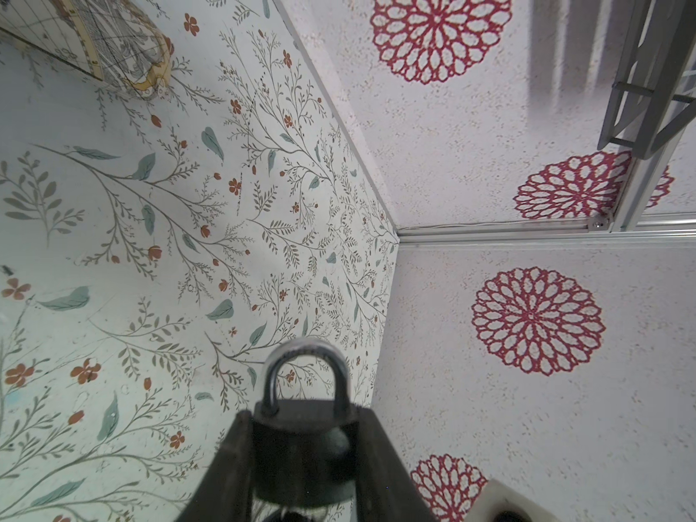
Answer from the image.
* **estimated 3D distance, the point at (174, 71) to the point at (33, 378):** 24.9 centimetres
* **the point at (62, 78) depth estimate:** 17.1 centimetres
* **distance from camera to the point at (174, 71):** 24.1 centimetres
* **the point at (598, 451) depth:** 51.9 centimetres
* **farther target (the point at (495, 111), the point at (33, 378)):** The point at (495, 111)
